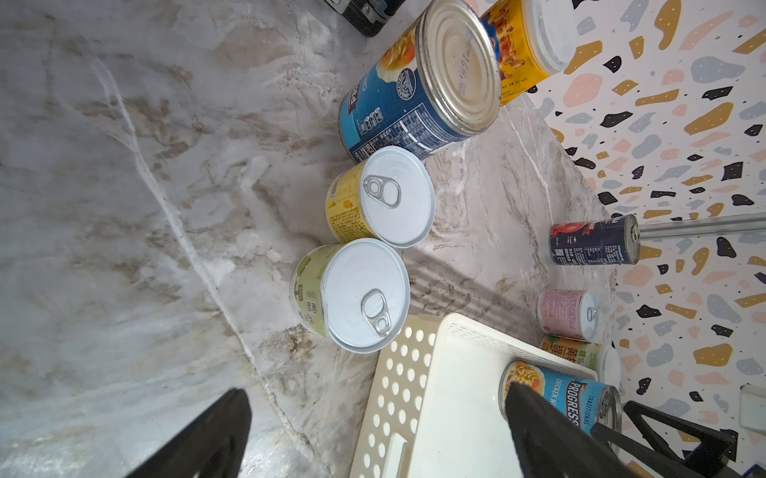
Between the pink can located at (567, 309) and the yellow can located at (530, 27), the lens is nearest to the yellow can.
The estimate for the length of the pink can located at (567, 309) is 9.7 centimetres.
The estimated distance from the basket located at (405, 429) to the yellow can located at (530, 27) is 28.0 centimetres.
